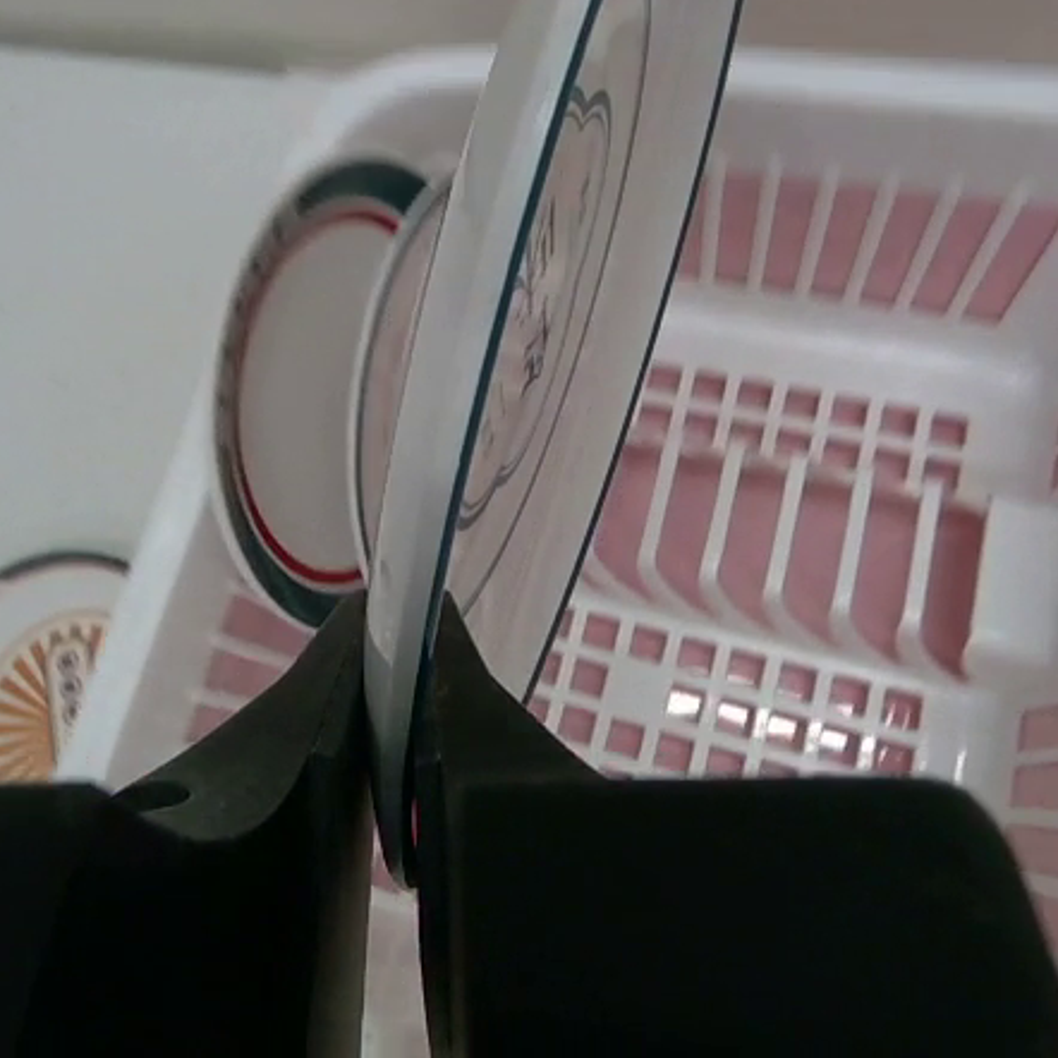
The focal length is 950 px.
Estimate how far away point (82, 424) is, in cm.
51.1
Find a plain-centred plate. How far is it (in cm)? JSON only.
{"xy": [300, 298], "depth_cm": 33.8}
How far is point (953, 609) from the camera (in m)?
0.352
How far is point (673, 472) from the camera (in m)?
0.414
